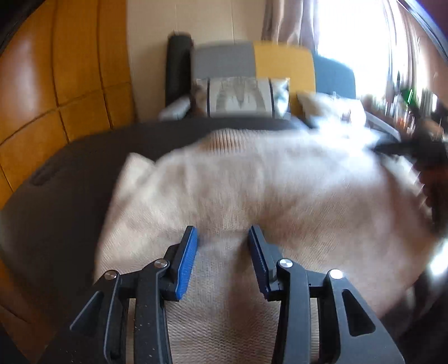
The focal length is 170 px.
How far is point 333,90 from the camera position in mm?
806

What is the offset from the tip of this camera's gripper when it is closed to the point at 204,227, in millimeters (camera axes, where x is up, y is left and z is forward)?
(2, 13, 4)

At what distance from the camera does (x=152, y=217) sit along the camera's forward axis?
0.14 meters

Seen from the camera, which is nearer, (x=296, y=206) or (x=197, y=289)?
(x=197, y=289)

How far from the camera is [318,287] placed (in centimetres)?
6.1

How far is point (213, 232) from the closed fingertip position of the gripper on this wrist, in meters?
0.005

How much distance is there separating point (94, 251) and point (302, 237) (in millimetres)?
206

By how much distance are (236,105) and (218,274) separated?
83.7cm

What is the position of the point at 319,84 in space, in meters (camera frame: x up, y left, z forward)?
(0.638, -0.610, 0.799)

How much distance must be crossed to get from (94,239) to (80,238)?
0.084ft

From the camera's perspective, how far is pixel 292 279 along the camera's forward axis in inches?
2.48

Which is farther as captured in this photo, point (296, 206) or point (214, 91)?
point (214, 91)

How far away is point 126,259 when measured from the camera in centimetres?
10.6

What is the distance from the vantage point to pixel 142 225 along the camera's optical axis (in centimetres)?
13.1

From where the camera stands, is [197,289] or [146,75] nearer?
[197,289]

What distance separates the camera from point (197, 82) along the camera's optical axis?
858 mm

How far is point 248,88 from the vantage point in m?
0.78

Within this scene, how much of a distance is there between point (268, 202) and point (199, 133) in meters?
0.32

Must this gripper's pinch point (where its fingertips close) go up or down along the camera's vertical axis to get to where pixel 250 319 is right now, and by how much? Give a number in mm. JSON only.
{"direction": "down", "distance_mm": 43}

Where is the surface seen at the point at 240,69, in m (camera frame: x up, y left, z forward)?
(0.663, -0.113, 0.814)

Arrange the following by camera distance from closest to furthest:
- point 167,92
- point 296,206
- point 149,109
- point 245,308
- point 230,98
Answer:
point 245,308 → point 296,206 → point 230,98 → point 167,92 → point 149,109

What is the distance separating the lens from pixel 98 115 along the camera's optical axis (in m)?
0.74

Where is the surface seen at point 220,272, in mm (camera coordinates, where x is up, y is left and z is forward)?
(-57, 0, 106)

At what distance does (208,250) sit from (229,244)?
16 mm

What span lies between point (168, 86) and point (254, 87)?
54.0 cm

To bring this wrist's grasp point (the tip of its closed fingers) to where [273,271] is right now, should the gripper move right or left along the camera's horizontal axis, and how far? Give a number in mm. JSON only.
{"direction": "right", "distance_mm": 25}

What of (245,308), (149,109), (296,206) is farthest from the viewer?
(149,109)
